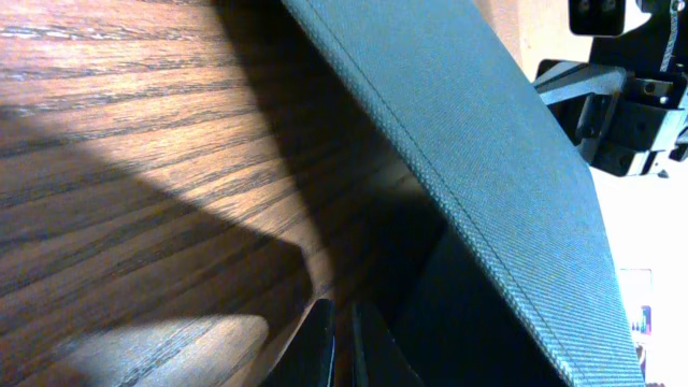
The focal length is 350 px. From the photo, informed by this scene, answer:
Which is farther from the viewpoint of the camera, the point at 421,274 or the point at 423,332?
the point at 421,274

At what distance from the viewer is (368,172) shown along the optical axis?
14.4cm

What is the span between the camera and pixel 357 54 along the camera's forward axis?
0.068 metres

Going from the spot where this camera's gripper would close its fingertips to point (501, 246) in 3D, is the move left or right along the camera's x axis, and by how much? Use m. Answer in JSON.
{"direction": "right", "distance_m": 0.031}

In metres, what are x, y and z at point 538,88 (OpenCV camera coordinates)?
(0.126, -0.069, 0.228)

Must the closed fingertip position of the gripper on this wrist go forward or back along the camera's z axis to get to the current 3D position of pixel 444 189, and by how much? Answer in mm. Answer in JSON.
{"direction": "back", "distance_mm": 31}

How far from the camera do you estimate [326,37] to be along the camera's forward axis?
0.208 feet

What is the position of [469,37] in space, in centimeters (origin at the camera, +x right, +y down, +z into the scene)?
(5.3, -6.8, 15.1)

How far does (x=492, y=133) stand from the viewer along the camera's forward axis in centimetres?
10.2

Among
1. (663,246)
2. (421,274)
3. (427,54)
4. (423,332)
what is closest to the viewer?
(427,54)

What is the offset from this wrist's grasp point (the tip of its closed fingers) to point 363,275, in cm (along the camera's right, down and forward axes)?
(0.8, -0.2, 4.1)

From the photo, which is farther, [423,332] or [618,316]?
[423,332]

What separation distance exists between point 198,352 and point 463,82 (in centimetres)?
10.3

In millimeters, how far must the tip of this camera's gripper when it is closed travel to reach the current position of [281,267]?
22

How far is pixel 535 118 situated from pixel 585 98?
0.335ft

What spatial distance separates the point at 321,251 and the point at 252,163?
3.9 centimetres

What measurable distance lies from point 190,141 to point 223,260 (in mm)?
28

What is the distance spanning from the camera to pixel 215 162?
82 millimetres

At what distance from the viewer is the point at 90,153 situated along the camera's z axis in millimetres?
60

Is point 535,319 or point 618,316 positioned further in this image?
point 618,316

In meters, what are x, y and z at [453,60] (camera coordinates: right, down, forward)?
(0.034, -0.043, 0.112)

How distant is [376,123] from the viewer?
62 millimetres

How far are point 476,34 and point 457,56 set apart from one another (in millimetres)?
63

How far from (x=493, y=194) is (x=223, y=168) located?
0.208 feet

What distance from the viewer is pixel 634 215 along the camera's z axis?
2.066m

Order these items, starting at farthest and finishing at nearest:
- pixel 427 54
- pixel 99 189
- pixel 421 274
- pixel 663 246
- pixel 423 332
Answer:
pixel 663 246, pixel 421 274, pixel 423 332, pixel 427 54, pixel 99 189

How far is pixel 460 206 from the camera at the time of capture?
65 mm
